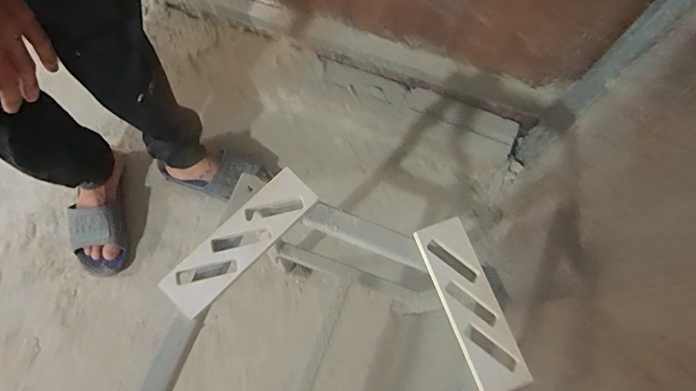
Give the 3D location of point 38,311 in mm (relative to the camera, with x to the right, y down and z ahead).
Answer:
(-576, 216, 791)

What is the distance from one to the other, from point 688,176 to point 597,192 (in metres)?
0.15

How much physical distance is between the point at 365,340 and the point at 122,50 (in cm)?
60.1

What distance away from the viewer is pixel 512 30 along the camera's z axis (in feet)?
2.10

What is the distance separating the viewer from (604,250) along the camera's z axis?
0.44m

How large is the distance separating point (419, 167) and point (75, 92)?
2.351 feet

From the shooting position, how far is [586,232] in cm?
48.4

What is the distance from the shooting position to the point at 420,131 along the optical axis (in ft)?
2.83

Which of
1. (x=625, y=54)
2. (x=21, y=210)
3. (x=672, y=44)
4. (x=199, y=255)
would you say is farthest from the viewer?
(x=21, y=210)

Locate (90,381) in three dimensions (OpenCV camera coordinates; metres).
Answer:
(-0.456, 0.330, 0.748)

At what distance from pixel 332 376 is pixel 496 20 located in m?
0.64

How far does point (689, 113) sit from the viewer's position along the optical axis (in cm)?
39.5

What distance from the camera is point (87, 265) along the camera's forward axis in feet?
2.62

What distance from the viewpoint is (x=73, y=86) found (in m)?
0.88

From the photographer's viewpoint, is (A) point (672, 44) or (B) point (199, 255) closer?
(B) point (199, 255)

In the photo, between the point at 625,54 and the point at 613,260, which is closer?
the point at 613,260

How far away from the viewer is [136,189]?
0.88 m

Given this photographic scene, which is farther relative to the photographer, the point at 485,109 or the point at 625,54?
the point at 485,109

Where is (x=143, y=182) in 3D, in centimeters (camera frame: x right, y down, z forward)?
(-42.0, -2.6, 88.4)

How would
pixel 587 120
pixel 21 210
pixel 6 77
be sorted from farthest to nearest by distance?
pixel 21 210
pixel 587 120
pixel 6 77

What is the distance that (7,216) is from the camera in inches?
33.46

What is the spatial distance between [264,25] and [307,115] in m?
0.19

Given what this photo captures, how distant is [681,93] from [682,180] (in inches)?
4.16
